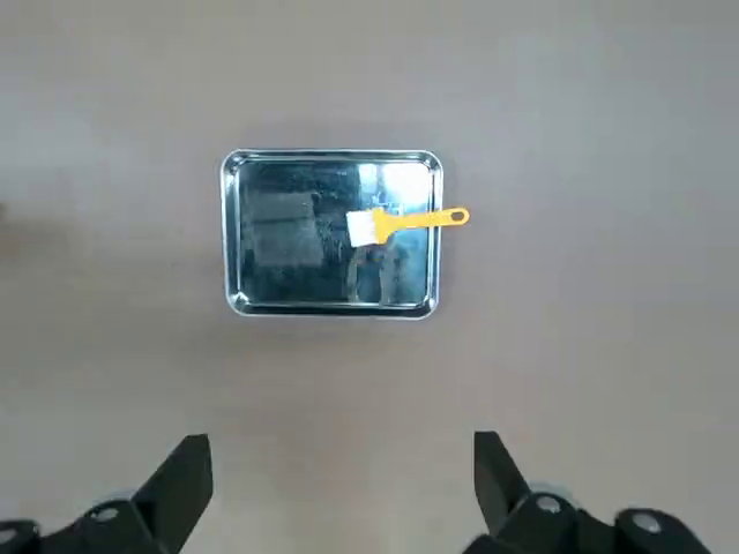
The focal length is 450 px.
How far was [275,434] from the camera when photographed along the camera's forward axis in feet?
2.025

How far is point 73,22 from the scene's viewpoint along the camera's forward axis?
0.533 m

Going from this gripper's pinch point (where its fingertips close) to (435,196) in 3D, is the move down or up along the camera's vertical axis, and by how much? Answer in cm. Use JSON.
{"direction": "up", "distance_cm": 15.5}

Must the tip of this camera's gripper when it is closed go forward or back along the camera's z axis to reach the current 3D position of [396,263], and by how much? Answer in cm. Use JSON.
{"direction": "forward", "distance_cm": 41.1}

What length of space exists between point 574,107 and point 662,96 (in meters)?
0.100

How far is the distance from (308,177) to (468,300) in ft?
0.832

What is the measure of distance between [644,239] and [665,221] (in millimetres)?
32

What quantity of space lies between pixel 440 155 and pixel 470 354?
0.257m

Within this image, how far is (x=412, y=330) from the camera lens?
1.911 feet

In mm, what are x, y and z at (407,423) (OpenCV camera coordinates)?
(49, 195, 605)

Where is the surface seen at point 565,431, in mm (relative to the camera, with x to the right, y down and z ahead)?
(260, 204, 596)

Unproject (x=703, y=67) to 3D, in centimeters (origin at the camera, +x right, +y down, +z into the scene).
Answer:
(38.2, -24.3, 51.0)

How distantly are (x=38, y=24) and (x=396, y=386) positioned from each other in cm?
62.7

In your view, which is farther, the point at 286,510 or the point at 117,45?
the point at 286,510

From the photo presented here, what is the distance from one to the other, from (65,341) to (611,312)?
2.383 ft

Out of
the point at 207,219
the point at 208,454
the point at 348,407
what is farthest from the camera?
the point at 348,407

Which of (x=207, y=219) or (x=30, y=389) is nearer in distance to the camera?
(x=207, y=219)

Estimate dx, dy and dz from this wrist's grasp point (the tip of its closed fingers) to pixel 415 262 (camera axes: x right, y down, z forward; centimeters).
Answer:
(6.4, -7.5, 40.9)

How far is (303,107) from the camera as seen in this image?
0.540 metres

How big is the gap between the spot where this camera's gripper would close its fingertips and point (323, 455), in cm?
50.4

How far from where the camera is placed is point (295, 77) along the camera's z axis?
0.534 m

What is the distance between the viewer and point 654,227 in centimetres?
54.4

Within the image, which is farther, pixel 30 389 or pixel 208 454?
pixel 30 389

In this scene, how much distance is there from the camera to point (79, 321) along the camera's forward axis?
601mm

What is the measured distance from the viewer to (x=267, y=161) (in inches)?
21.56

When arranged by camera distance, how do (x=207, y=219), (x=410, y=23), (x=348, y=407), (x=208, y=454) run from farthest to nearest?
(x=348, y=407) → (x=207, y=219) → (x=410, y=23) → (x=208, y=454)

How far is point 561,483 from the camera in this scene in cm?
60.9
